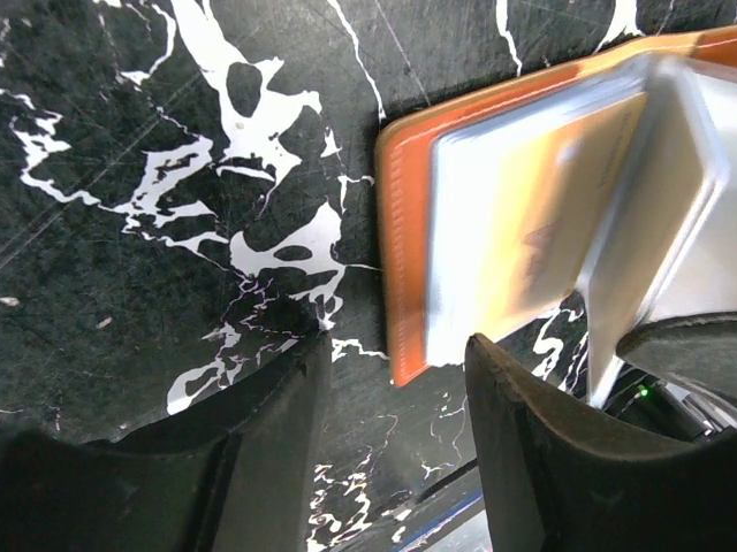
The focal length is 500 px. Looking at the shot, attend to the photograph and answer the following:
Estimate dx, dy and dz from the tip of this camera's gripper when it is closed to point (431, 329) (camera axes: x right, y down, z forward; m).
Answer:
(0.014, -0.001, 0.016)

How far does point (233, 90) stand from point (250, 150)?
0.012 m

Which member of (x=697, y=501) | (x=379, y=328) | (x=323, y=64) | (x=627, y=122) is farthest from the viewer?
(x=379, y=328)

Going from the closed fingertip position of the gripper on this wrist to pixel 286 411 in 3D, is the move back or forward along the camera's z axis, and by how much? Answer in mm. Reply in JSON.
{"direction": "back", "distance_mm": 49}

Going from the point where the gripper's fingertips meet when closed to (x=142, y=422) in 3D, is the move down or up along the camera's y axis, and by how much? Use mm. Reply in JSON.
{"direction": "down", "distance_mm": 20}

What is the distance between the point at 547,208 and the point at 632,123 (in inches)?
1.31

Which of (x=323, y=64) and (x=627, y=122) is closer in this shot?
(x=323, y=64)

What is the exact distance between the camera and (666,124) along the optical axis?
128 mm

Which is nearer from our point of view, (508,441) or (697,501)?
(697,501)

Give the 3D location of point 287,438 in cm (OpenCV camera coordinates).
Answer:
(-1.6, 3.3, 10.0)

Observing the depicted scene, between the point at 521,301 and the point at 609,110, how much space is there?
73mm

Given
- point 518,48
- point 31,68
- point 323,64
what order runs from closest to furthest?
1. point 31,68
2. point 323,64
3. point 518,48

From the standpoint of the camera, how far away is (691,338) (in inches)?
4.59

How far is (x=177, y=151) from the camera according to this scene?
0.092m

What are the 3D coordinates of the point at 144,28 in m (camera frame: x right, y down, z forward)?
(-0.034, -0.037, 0.077)

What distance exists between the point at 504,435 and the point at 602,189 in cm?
9.7

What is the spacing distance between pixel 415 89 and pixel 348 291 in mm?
59

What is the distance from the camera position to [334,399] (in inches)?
7.06

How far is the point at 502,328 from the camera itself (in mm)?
187

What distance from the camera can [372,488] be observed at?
26.1 cm

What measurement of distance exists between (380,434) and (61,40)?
0.186 meters

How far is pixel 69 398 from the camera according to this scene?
0.118m

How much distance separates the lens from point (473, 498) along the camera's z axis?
0.395 m

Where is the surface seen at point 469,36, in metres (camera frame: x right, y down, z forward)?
(0.022, -0.052, 0.106)

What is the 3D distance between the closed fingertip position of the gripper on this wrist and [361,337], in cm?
1.5

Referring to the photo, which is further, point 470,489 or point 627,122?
point 470,489

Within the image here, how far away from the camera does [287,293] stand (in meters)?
0.131
